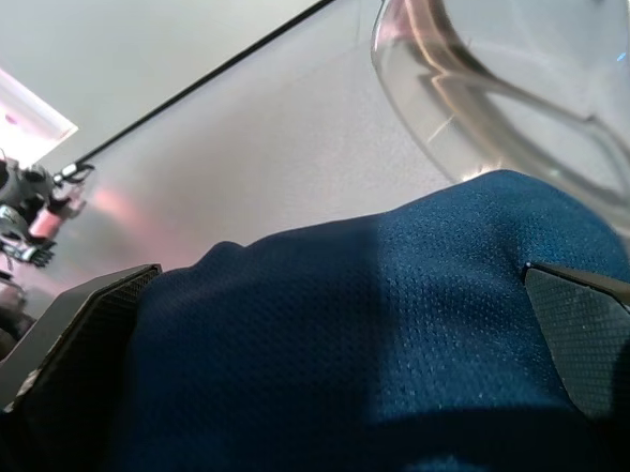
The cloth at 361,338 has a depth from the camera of 7.3 cm.
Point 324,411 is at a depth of 6.7 cm.
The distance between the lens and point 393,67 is 30.3 cm.
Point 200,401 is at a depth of 7.1 cm.
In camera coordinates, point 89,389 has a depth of 7.4 cm.
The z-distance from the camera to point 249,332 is 7.5 cm.
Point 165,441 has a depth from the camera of 7.0 cm.
